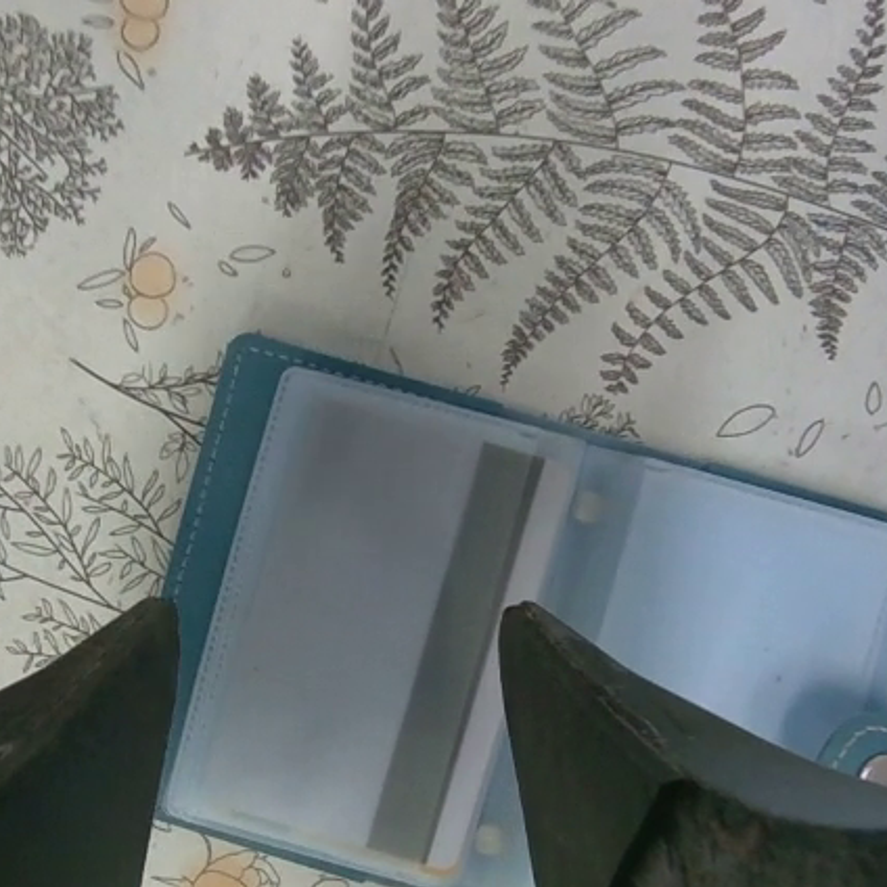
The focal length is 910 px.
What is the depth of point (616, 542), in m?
0.18
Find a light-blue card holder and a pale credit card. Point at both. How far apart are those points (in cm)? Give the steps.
Light-blue card holder: pixel (701, 607), depth ~ 17.6 cm
Pale credit card: pixel (461, 651), depth ~ 18.1 cm
Gap across the image ~ 4.7 cm
Depth gap = 18.1 - 17.6 = 0.5 cm
Distance = sqrt(gap across the image**2 + depth gap**2) = sqrt(4.7**2 + 0.5**2) = 4.7 cm
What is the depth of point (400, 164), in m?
0.19
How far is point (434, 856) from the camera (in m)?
0.18
